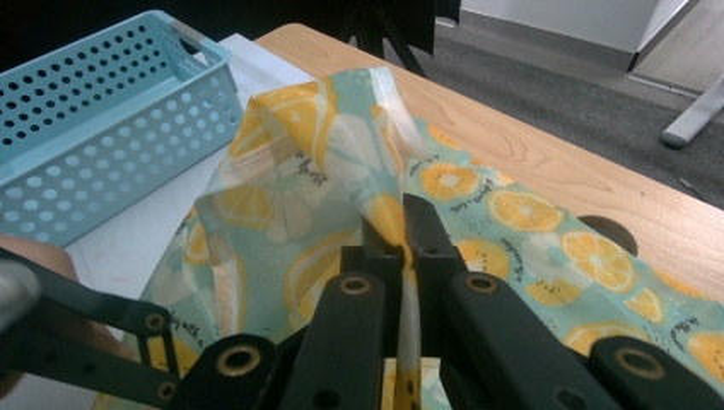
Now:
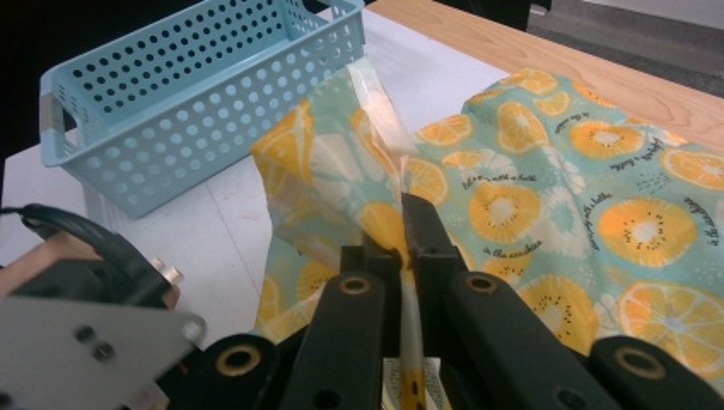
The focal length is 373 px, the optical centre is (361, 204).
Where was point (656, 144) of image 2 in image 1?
[487, 186]
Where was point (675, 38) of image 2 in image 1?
[562, 50]
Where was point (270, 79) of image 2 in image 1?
[136, 135]
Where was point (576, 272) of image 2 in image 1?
hidden
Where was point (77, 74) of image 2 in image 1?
out of view
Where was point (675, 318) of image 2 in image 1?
hidden
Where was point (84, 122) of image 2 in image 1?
out of view
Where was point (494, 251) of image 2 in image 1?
hidden
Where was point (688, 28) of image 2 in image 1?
[571, 42]
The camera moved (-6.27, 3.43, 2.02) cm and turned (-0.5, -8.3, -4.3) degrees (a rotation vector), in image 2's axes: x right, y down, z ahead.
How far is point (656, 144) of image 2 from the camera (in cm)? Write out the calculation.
In image 1: (487, 186)
Lens distortion: small
Without the rotation = (487, 186) rotated by (0.5, 8.3, 4.3) degrees = (552, 194)
Parallax in x = 552 − 656 = -104 px
Pixels from centre = 552 − 361 = 191 px
Depth = (focal length × move right − pixels from centre × move ahead) ÷ parallax = (373 × (-6.27) − 191 × 2.02) ÷ (-104) = (-2338.71 − 385.82) ÷ (-104) = -2724.53 ÷ (-104) = 26.2 cm
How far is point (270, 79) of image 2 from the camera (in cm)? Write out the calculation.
In image 1: (136, 135)
Lens distortion: small
Without the rotation = (136, 135) rotated by (0.5, 8.3, 4.3) degrees = (209, 123)
Parallax in x = 209 − 270 = -61 px
Pixels from centre = 209 − 361 = -152 px
Depth = (focal length × move right − pixels from centre × move ahead) ÷ parallax = (373 × (-6.27) − (-152) × 2.02) ÷ (-61) = (-2338.71 − (-307.04)) ÷ (-61) = -2031.67 ÷ (-61) = 33.3 cm
